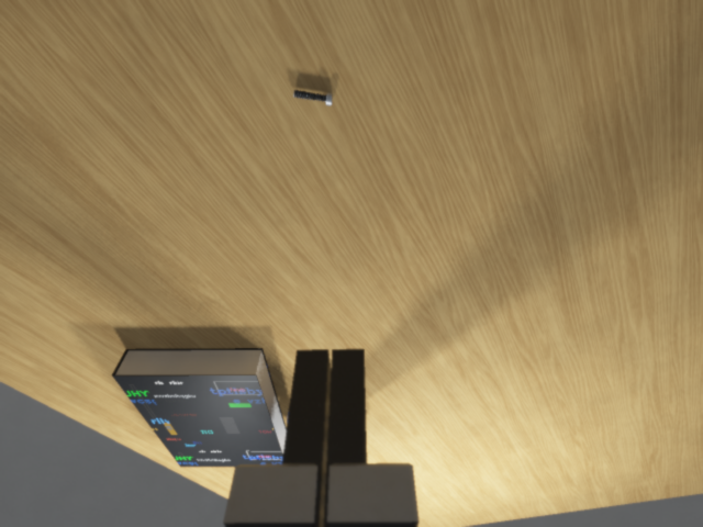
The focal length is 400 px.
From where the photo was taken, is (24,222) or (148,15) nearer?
(148,15)

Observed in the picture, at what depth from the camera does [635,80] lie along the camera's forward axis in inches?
9.34

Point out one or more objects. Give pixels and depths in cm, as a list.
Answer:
- book [207,404]: 42.8 cm
- bolt [314,97]: 24.3 cm

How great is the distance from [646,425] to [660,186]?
0.37 meters

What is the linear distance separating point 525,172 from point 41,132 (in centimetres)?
33.0

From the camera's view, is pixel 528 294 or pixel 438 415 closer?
pixel 528 294

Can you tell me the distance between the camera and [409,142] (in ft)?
0.87

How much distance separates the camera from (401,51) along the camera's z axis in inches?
9.05

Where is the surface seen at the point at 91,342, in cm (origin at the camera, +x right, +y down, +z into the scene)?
(-27.0, 8.2, 41.5)

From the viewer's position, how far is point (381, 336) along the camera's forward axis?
398 mm

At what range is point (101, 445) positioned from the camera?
7.492 ft

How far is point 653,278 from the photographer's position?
34.0cm

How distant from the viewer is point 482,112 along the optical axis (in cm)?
25.2

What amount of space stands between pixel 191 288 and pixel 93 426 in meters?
0.33

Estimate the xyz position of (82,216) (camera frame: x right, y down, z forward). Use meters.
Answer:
(-0.209, -0.036, 0.311)

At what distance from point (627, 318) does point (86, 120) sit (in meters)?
0.47

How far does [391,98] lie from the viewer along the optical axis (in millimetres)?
247
